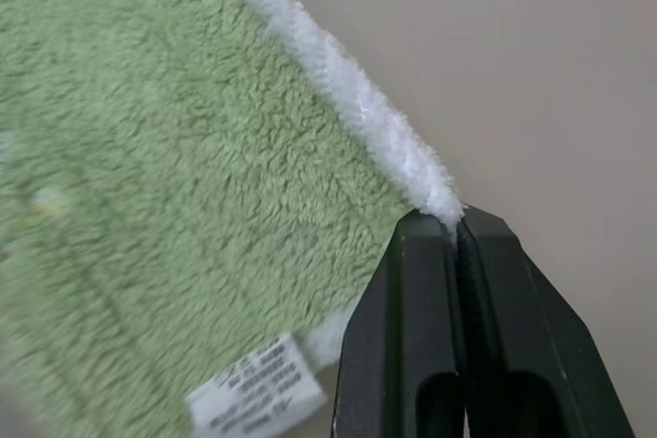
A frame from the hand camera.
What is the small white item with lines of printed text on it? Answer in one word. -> Tag
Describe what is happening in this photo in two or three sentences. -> A dark gripper is pinching the white edge of a soft, fuzzy green cloth. A small white tag with printed text sticks out from another edge of the cloth. The background is a plain greyish-beige surface.
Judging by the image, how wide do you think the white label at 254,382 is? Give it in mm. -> 16 millimetres.
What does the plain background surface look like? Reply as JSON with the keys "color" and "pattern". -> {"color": "greyish beige", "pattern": "plain"}
